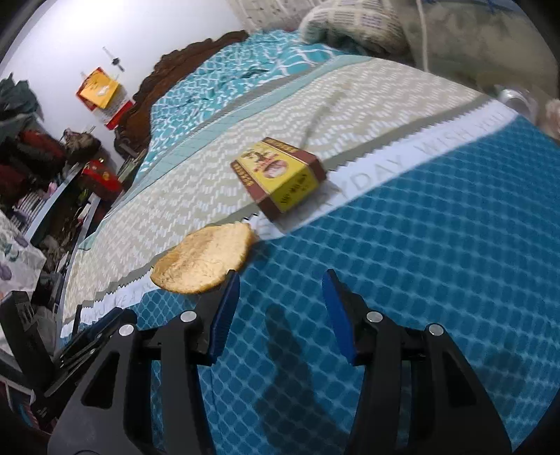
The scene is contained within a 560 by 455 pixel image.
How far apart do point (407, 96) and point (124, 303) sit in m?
0.478

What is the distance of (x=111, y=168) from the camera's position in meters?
1.698

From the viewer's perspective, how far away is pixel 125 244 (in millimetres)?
346

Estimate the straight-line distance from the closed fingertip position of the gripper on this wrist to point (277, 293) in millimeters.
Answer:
18

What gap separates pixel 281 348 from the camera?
11.9cm

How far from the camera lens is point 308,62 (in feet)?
1.654

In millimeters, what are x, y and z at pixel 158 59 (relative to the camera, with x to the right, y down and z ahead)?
(-1191, -1625, 1396)

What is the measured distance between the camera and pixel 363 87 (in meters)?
0.266

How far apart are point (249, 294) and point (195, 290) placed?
0.047 meters

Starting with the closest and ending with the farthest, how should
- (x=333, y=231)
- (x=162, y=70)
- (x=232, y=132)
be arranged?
(x=333, y=231) → (x=232, y=132) → (x=162, y=70)

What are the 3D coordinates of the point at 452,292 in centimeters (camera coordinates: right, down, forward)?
(9.7, 3.8, 8.8)

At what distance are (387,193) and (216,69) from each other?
201.1 cm

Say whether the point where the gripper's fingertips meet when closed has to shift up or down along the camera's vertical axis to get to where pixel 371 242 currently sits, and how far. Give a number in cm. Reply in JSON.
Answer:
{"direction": "up", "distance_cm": 2.5}

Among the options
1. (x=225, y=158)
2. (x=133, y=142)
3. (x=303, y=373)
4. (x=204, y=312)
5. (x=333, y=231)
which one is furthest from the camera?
(x=133, y=142)

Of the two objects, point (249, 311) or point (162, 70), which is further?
point (162, 70)

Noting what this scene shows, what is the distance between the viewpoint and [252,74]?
0.911 m

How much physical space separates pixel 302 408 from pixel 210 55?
2406mm

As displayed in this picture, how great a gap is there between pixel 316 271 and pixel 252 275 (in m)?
0.050

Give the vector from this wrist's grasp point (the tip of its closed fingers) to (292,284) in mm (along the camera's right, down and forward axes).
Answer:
(8, 3, 14)

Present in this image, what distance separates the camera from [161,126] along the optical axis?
1.003 metres

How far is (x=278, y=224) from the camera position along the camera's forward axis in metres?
0.181

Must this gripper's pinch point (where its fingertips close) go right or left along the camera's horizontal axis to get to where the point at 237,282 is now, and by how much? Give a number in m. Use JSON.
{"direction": "left", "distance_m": 0.024}

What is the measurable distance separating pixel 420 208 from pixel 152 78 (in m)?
2.357

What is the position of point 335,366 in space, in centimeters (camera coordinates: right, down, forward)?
(3.1, 7.9, 9.8)

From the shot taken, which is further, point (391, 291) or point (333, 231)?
point (333, 231)

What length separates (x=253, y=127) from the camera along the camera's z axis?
1.139 feet

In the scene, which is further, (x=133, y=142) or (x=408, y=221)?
(x=133, y=142)
